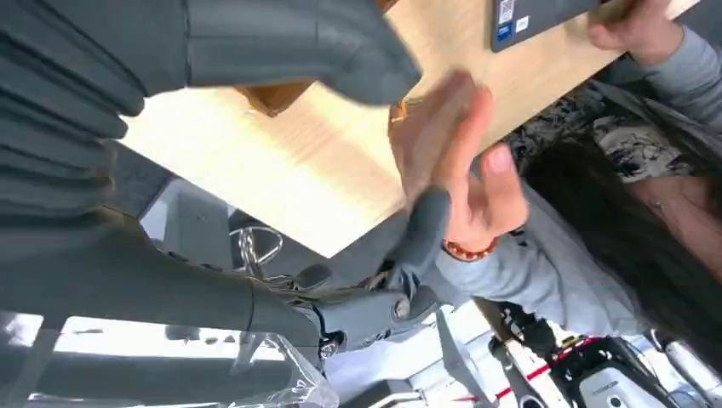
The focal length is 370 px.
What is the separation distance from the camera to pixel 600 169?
1.973ft

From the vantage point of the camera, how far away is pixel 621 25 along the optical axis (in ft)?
1.556

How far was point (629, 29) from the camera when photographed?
0.468 m

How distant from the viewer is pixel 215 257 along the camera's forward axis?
1204mm

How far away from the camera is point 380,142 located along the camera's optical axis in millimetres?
487

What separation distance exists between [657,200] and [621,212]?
47 mm

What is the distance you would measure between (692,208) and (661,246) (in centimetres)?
6.4

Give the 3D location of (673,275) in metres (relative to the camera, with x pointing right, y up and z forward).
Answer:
(0.427, -0.095, 0.500)

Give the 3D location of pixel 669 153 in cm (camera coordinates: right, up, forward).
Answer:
(45.9, 8.0, 54.4)

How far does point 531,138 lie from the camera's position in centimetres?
70.1

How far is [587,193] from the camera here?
1.993 ft

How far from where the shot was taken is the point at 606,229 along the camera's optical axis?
570 millimetres

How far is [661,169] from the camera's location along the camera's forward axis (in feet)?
1.776

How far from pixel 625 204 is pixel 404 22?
1.452 ft

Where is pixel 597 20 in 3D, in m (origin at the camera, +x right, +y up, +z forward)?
(0.315, 0.249, 0.487)
